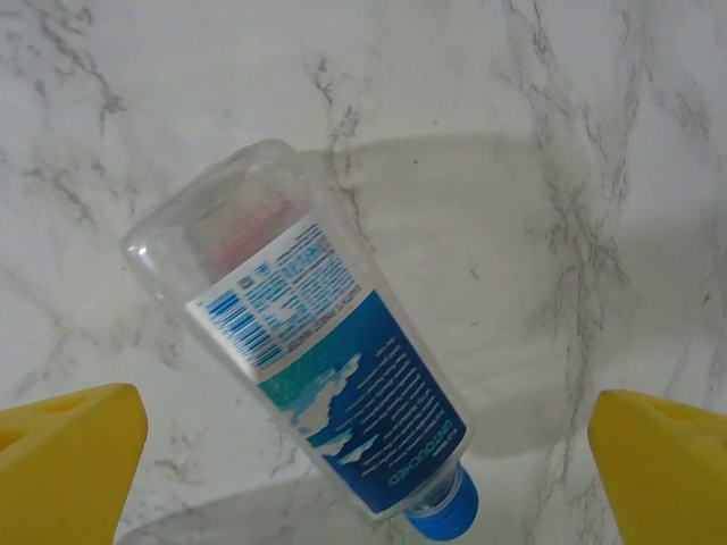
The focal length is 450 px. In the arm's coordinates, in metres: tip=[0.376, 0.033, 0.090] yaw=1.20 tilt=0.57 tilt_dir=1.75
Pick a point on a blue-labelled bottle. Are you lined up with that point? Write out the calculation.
Blue-labelled bottle: pixel (329, 352)
Where the gripper would land: (321, 364)
Error right in the picture ≈ 0.003 m
Error up in the picture ≈ 0.002 m
Picture right, in the arm's axes = (cos(yaw), sin(yaw)) = (cos(1.20), sin(1.20)) = (0.362, 0.932)
Picture up, in the arm's axes = (-sin(yaw), cos(yaw)) = (-0.932, 0.362)
Move = error right * picture right + error up * picture up = 0.003 * (0.362, 0.932) + 0.002 * (-0.932, 0.362) = (-0.001, 0.004) m
New position = tip + move = (0.376, 0.033) + (-0.001, 0.004) = (0.375, 0.037) m
Distance to move = sqrt((-0.001)^2 + 0.004^2) = 0.004 m
Lined up (within 0.02 m)? 0.004 < 0.02, so yes
